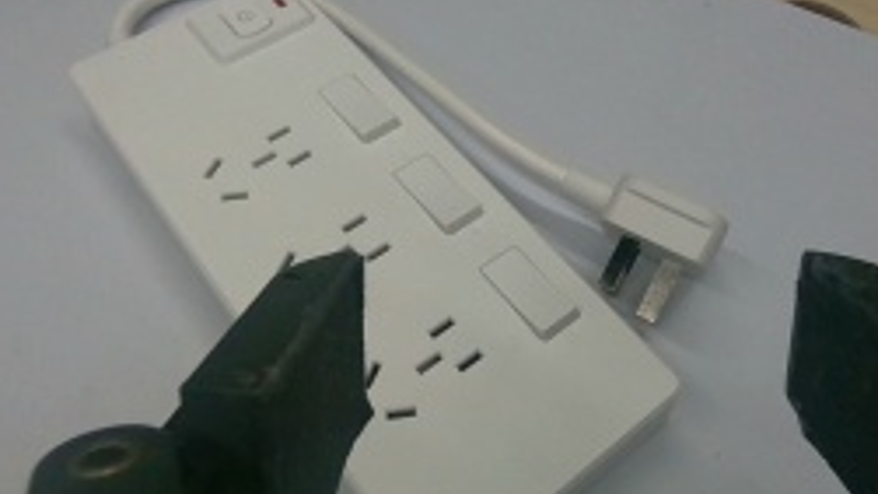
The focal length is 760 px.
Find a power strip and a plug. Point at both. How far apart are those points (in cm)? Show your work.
Power strip: at (292, 162), depth ≈ 24.1 cm
Plug: at (662, 225), depth ≈ 22.2 cm
Offset across the image ≈ 11.5 cm
Depth offset = 24.1 - 22.2 = 1.9 cm
Total distance = √(offset across the image² + depth offset²) = √(11.5² + 1.9²) = 11.7 cm
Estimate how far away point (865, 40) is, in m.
0.311
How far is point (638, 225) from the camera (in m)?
0.224
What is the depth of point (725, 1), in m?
0.321
